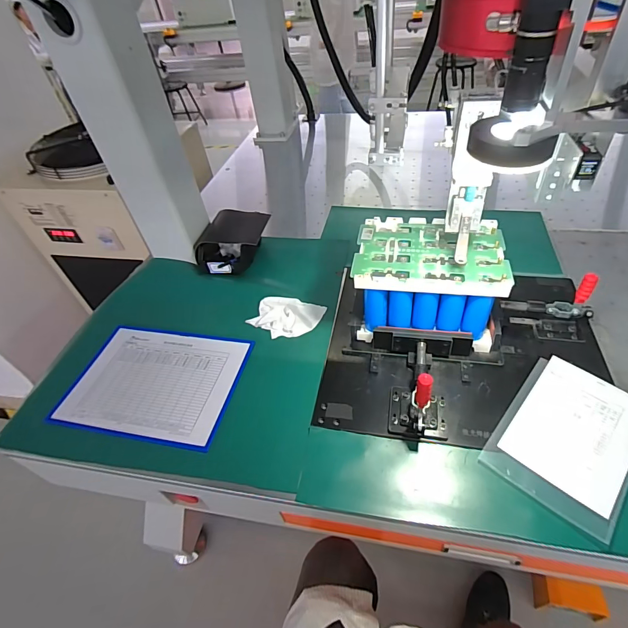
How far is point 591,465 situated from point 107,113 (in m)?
0.97

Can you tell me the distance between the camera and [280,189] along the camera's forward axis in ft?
5.25

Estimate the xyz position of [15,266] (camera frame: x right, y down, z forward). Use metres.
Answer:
(-0.978, -0.161, 1.278)

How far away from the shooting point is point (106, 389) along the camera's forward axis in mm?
704

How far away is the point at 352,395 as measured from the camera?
2.087 ft

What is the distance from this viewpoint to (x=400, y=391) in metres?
0.62

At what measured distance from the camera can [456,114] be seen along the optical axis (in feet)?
1.57

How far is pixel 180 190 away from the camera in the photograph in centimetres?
80.5

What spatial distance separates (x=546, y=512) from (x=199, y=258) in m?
0.79

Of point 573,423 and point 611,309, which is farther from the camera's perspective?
point 611,309

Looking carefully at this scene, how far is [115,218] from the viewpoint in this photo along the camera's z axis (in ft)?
3.96

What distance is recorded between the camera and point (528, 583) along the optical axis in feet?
3.35

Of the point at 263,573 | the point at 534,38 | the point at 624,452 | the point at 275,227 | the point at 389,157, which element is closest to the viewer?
the point at 534,38

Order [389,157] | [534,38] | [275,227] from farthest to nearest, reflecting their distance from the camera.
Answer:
[275,227], [389,157], [534,38]

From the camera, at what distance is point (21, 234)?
4.066 feet

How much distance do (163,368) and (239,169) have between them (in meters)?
0.90

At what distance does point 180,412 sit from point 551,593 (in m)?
1.01

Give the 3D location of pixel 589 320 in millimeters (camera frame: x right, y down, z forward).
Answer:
(517, 11, 681)

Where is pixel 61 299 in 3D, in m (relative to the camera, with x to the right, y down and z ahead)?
(-0.958, -0.060, 1.478)

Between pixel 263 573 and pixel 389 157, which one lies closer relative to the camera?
pixel 389 157

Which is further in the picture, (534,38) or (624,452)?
(624,452)

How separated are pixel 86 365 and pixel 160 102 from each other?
1.727 ft

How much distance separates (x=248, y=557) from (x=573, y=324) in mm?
1168
